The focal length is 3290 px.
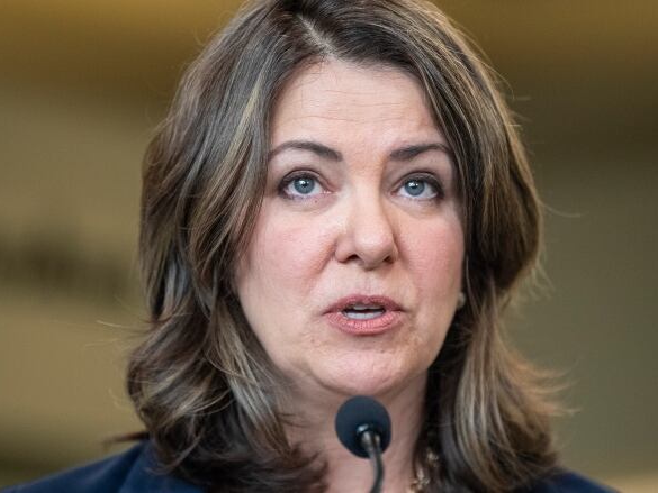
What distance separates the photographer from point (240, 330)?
15.2 feet

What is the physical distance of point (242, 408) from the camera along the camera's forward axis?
4.63 meters

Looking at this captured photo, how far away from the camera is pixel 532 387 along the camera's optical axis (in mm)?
5112

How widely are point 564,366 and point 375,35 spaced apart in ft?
43.4

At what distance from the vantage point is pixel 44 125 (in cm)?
1583

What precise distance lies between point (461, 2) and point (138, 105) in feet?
12.1

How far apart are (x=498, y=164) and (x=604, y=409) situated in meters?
12.6

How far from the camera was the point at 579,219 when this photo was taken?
58.2 ft

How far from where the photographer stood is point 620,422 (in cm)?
1715

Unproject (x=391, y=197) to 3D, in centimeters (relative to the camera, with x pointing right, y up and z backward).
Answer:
(9, 7, -446)

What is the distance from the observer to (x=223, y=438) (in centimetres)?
466

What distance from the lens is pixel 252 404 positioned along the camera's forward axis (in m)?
4.59

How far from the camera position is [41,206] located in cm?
1605

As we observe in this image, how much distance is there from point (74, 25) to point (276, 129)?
985 centimetres

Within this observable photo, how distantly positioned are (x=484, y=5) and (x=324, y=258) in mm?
9376

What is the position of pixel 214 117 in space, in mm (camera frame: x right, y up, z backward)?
(-160, 181, -4598)

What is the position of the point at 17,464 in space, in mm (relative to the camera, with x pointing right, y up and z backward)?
(-1534, -1075, -16195)

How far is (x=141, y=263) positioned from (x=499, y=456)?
60cm

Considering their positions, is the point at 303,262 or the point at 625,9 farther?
the point at 625,9

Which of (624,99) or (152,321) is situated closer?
(152,321)

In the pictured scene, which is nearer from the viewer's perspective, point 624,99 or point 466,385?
point 466,385
